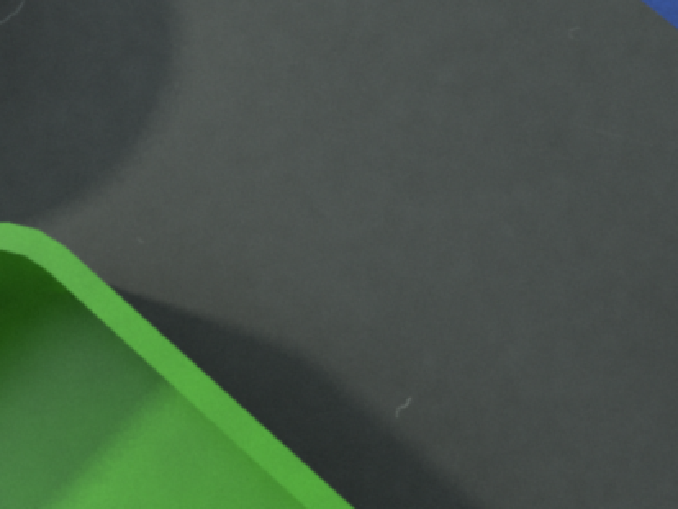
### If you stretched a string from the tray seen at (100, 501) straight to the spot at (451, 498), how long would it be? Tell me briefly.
approx 0.091 metres

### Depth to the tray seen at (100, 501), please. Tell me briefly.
Close to 0.218 metres.

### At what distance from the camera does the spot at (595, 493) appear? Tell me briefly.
Roughly 0.221 metres from the viewpoint.

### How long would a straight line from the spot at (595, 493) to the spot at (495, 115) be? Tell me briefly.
0.110 metres or so.

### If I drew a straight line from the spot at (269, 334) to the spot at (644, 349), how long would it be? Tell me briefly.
Looks like 0.102 metres.

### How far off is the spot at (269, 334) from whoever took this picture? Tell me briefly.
Maybe 0.235 metres.

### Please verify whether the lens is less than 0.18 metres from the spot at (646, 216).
no

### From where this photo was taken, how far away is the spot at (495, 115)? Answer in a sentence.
I'd estimate 0.254 metres.

